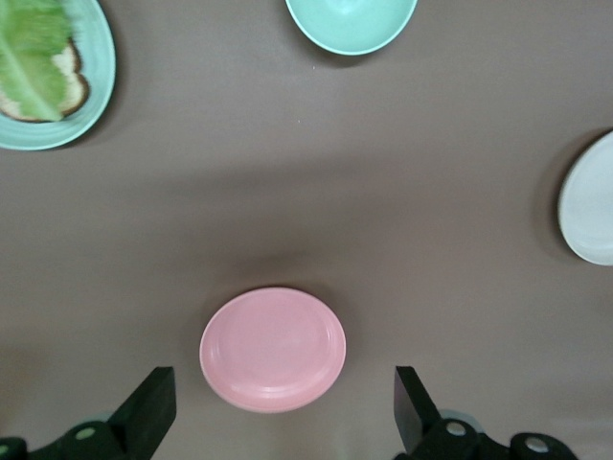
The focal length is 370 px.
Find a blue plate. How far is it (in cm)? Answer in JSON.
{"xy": [92, 37], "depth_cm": 37.7}
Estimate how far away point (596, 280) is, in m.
0.556
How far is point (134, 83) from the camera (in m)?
0.399
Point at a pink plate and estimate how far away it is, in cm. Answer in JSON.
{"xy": [273, 345], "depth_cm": 52.3}
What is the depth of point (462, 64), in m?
0.433
